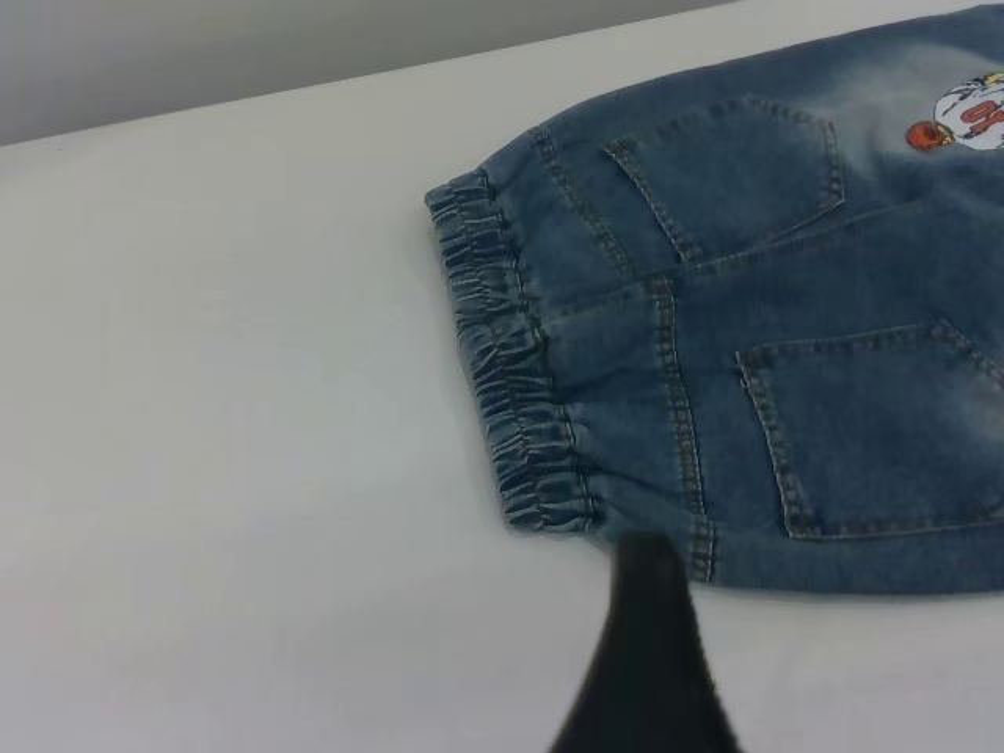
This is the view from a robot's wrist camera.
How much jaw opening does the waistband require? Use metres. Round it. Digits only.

0.04

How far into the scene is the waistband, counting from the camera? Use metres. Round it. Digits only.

0.52

